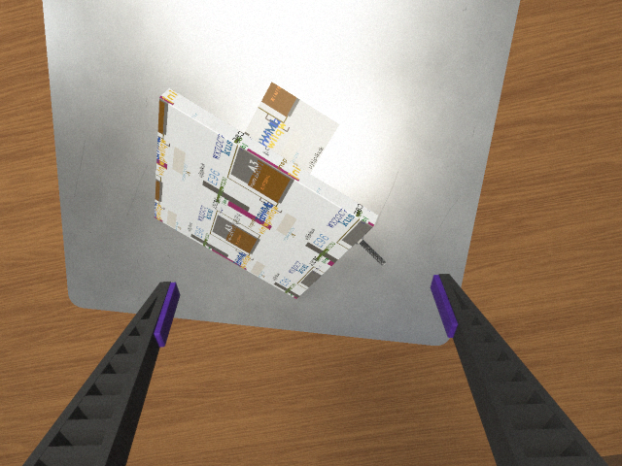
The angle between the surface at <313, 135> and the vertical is 90°.
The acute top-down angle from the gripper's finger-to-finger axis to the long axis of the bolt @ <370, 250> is 46°.
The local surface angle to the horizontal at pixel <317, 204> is 41°.
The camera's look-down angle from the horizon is 74°.
